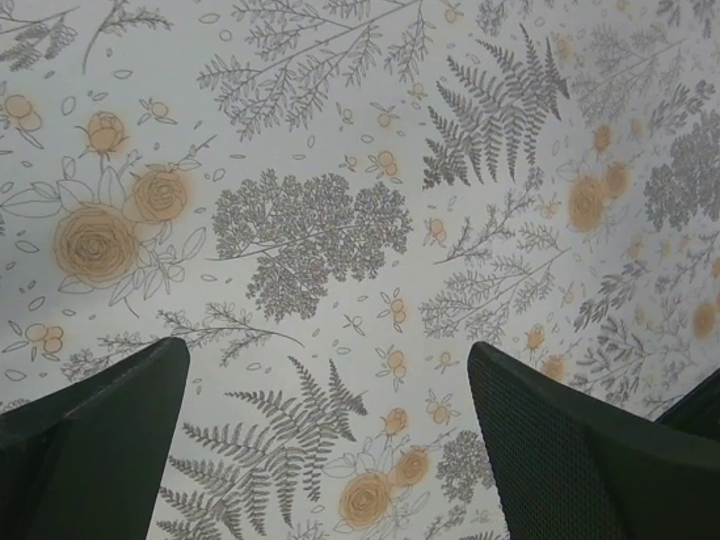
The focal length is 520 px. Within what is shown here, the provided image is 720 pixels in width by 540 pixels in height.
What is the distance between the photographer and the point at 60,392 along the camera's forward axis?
9.6 centimetres

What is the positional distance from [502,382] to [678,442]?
0.144 feet

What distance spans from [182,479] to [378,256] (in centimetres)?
17.8

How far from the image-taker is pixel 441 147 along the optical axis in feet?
1.159

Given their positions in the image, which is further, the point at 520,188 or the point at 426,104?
the point at 520,188

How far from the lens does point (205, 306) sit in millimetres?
281

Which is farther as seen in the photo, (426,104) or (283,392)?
(426,104)

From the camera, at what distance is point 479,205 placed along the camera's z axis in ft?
1.227

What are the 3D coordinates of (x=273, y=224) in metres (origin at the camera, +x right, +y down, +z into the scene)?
(-0.050, -0.026, 0.297)

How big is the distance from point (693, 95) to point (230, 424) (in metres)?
0.497

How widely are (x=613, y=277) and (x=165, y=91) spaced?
1.269ft

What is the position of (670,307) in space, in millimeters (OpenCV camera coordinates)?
(297, 36, 506)

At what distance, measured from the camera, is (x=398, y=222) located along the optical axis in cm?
34.0

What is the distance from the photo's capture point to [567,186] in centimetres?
41.8

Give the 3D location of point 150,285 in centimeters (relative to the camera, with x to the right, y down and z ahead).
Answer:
(-11.1, 0.8, 26.5)

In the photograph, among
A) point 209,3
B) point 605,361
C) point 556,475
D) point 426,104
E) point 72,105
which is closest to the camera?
point 556,475

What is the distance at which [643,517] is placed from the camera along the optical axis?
0.222 ft

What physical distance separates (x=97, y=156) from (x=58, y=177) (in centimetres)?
2.1

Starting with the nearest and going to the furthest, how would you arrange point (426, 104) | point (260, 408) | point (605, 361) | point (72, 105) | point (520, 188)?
point (72, 105), point (260, 408), point (426, 104), point (520, 188), point (605, 361)

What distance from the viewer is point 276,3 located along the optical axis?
0.288 meters

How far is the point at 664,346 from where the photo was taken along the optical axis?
0.506 metres

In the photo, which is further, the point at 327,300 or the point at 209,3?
the point at 327,300

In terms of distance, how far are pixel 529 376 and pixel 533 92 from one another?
33.0 centimetres
